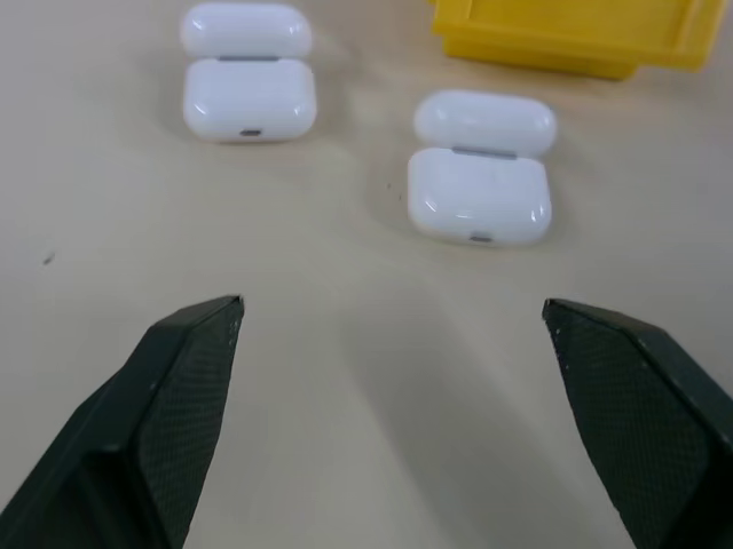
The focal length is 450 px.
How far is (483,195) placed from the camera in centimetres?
15.4

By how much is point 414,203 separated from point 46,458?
0.411 ft

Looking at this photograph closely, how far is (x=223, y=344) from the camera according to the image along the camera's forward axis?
0.087 meters

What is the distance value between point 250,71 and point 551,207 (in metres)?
0.122

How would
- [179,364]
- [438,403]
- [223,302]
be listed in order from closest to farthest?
[179,364] < [223,302] < [438,403]

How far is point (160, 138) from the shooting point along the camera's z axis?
169 millimetres

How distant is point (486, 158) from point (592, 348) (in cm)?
10.5

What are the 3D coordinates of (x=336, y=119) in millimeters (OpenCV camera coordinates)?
(-12, -63, 180)

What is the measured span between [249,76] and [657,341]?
0.158 meters

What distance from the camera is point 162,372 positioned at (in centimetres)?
6.4

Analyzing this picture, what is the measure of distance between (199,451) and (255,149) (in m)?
0.125

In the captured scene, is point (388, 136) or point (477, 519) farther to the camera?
point (388, 136)

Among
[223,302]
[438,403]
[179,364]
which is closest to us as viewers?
[179,364]

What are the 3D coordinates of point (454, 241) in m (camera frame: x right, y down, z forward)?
(0.030, -0.012, 0.152)

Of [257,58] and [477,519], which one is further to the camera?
[257,58]

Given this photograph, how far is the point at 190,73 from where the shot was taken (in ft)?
0.578

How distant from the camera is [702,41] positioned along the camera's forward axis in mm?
186

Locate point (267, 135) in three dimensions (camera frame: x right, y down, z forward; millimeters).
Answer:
(-38, -54, 172)

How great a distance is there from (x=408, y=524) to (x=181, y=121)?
160 mm

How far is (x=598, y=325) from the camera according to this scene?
0.081m

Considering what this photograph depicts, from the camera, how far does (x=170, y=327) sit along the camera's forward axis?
73mm

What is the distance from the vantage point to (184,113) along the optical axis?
17.4cm

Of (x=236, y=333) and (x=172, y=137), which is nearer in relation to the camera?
(x=236, y=333)
